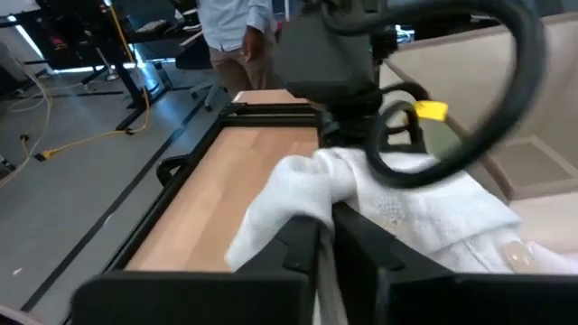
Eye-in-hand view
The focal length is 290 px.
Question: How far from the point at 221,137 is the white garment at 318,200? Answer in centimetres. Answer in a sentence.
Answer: distance from the white garment at 318,200 to the point at 221,137 is roughly 65.1 cm

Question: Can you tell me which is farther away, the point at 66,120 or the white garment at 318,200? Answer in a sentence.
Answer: Of the point at 66,120 and the white garment at 318,200, the one farther from the camera is the point at 66,120.

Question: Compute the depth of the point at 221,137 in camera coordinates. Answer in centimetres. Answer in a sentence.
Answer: In camera coordinates, the point at 221,137 has a depth of 71.6 cm.

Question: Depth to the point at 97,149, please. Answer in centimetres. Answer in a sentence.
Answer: Looking through the camera, the point at 97,149 is about 277.0 cm away.

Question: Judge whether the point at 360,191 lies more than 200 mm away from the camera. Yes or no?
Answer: no

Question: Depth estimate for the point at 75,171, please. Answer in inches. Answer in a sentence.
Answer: The z-distance from the camera to the point at 75,171 is 100.3 in.

